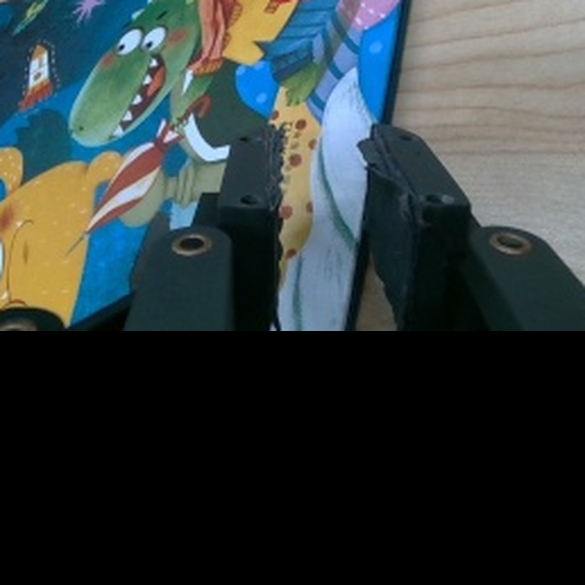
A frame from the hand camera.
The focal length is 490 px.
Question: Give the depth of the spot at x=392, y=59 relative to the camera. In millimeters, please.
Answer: 134 millimeters

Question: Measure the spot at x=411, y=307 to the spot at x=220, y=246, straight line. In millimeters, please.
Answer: 31 millimeters

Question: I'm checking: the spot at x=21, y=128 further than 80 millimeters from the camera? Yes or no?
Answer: yes

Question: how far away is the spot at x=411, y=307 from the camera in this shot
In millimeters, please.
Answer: 77 millimeters

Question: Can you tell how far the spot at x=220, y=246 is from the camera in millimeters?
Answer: 68 millimeters

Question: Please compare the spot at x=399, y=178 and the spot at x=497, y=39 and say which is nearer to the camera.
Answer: the spot at x=399, y=178

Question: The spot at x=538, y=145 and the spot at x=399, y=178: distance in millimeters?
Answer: 49 millimeters

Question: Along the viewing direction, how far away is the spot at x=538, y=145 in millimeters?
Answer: 111 millimeters

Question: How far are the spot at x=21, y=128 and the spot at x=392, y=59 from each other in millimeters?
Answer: 147 millimeters

